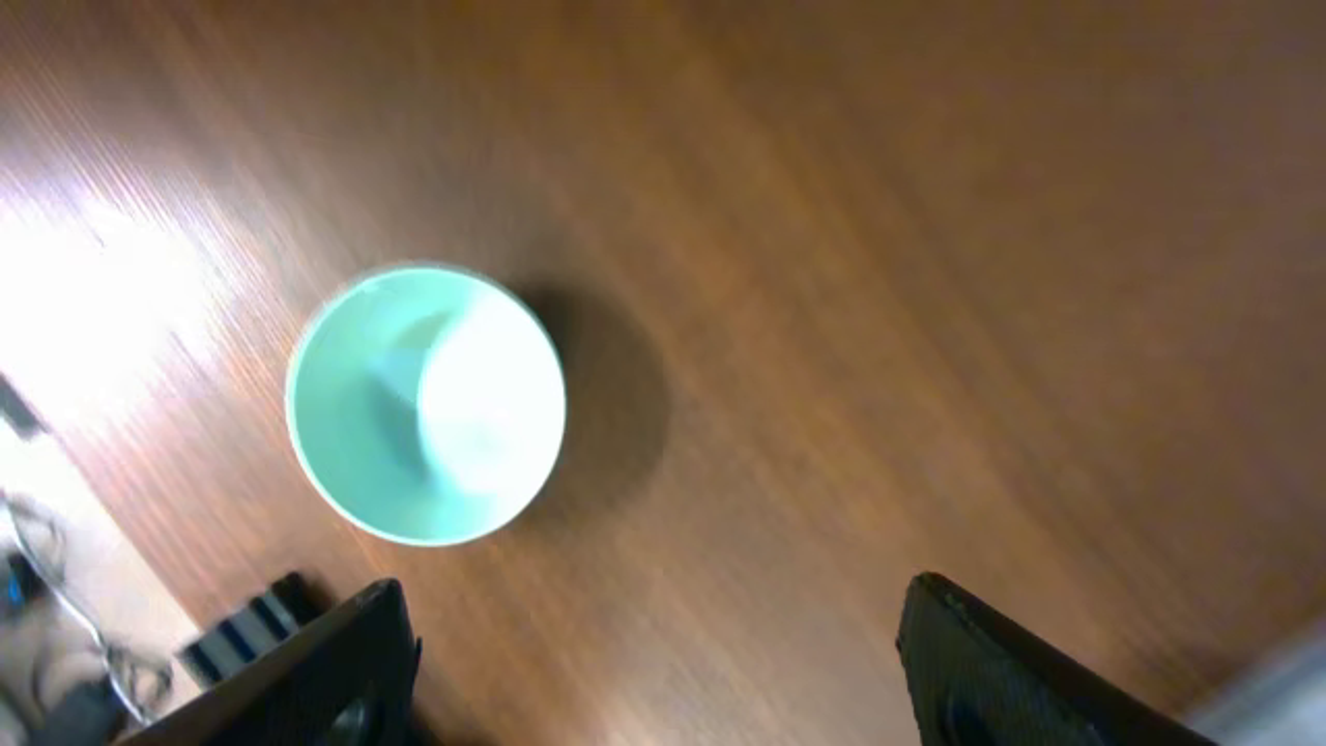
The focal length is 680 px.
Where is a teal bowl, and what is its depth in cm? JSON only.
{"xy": [425, 386], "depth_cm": 33.5}
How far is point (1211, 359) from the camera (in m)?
0.323
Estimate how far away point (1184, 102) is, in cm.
31.7
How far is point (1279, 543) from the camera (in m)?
0.327
